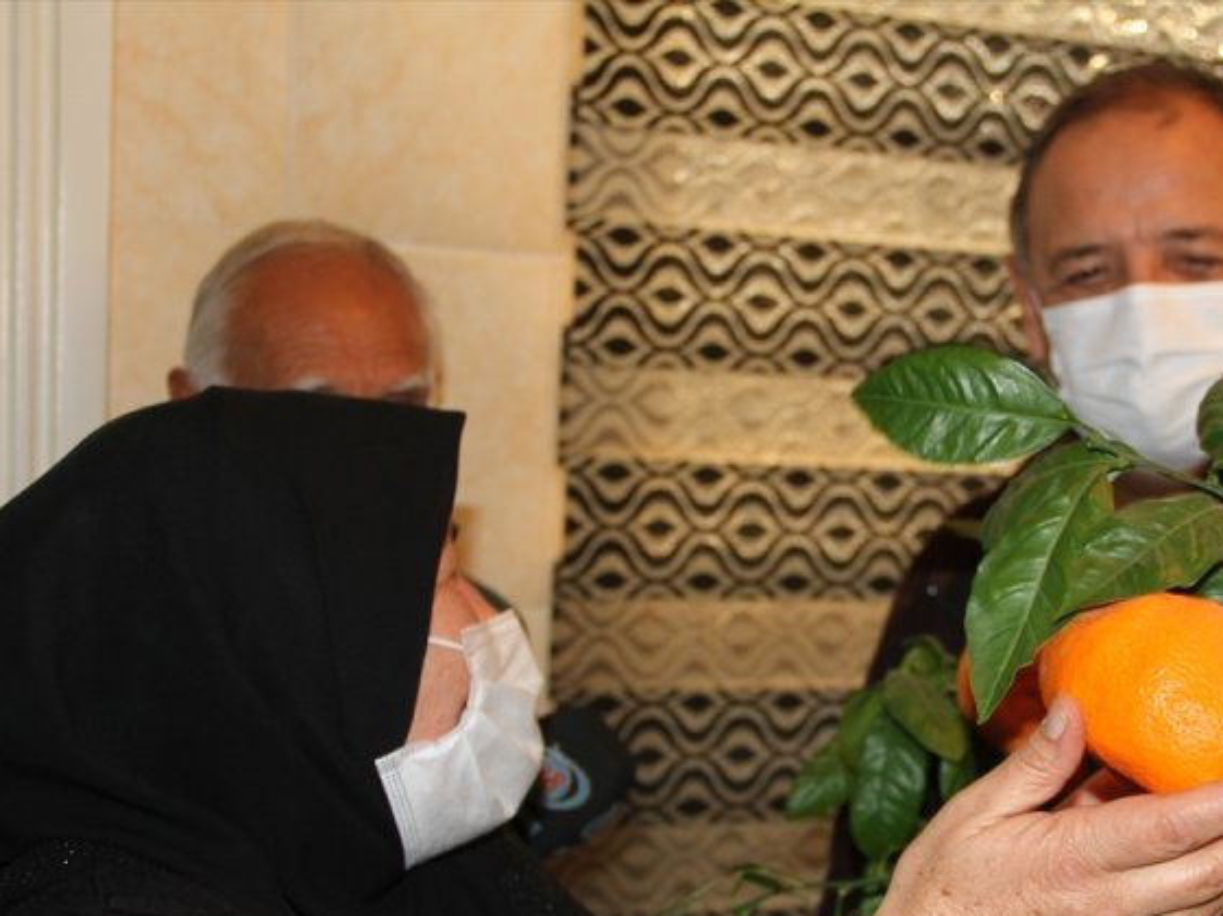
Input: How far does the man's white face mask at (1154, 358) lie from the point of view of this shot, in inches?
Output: I'd estimate 67.5 inches.
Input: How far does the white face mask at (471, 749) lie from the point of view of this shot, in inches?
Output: I'd estimate 50.1 inches.
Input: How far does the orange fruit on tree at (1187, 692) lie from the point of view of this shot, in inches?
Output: I'd estimate 39.6 inches.
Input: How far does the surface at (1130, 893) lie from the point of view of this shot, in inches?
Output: I'd estimate 40.9 inches.
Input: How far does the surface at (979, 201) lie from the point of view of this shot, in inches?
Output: I'd estimate 92.4 inches.
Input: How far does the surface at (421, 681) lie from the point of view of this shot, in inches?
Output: I'd estimate 50.0 inches.
